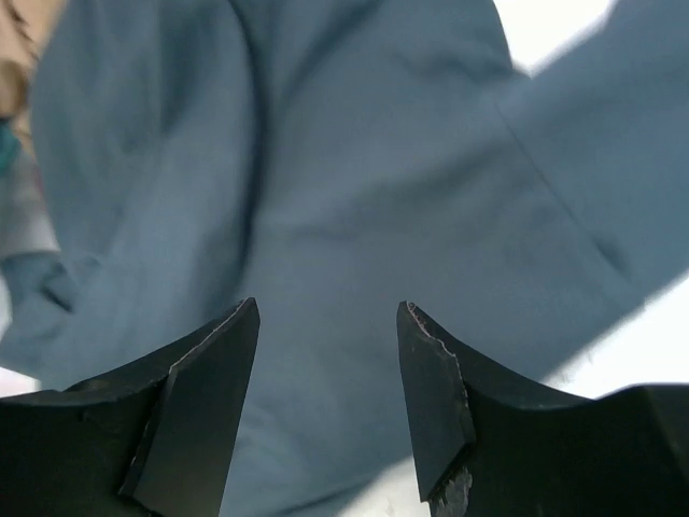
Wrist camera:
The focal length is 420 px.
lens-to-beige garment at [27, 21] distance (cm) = 31.2
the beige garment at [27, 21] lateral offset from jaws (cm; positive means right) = -23.2
